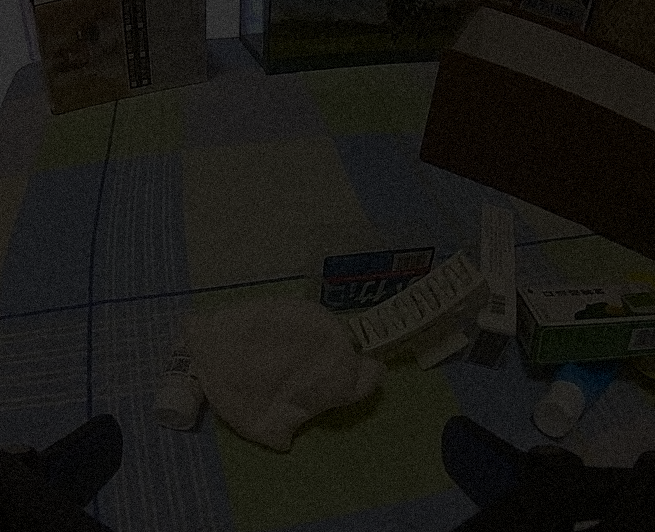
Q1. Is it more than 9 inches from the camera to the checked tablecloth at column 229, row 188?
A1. yep

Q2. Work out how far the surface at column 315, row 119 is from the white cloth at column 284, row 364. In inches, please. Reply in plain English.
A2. Roughly 13.1 inches in a straight line.

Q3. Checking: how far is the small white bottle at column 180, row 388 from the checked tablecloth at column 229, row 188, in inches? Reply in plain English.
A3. ~8.4 inches

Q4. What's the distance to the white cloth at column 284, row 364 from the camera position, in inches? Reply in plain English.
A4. Roughly 10.3 inches.

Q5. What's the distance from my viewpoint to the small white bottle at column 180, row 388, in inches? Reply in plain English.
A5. Depth: 10.4 inches.

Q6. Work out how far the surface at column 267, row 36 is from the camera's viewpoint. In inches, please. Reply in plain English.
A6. It's about 21.8 inches away.

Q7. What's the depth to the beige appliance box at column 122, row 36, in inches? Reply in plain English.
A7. Roughly 18.6 inches from the viewpoint.

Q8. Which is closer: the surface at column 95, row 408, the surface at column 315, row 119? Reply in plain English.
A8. The surface at column 95, row 408, it seems.

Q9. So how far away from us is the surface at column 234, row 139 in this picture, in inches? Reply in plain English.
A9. 19.1 inches, roughly.

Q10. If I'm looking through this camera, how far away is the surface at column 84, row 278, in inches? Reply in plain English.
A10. Somewhere near 13.5 inches.

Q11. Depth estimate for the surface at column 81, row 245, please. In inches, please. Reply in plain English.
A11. The camera is 14.4 inches from the surface at column 81, row 245.

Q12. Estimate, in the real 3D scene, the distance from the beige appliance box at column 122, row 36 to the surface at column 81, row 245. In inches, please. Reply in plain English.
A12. Roughly 9.9 inches.

